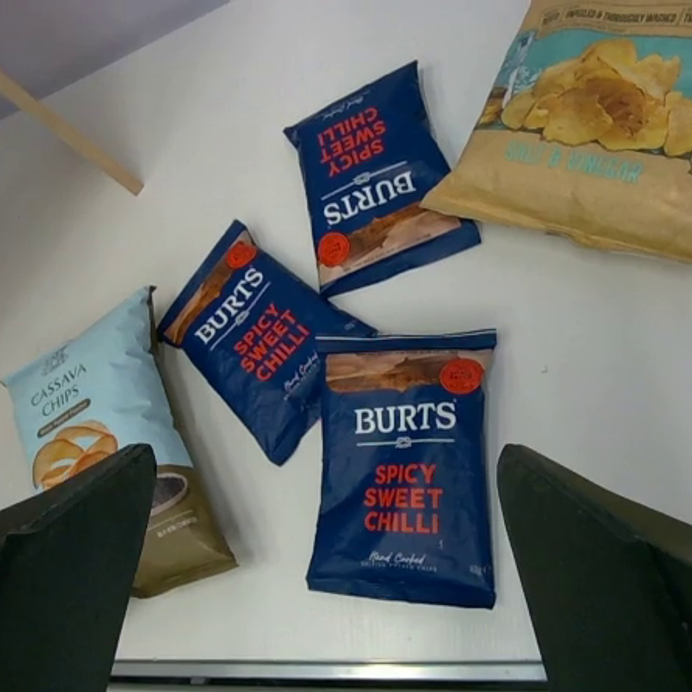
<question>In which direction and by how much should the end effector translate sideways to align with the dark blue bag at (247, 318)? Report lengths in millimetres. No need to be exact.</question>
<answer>left 68 millimetres</answer>
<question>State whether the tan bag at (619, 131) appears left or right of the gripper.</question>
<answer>right</answer>
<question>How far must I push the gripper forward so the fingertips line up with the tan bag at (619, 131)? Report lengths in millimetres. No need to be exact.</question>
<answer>292 millimetres</answer>
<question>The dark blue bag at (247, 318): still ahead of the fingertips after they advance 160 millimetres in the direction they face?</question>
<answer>yes</answer>
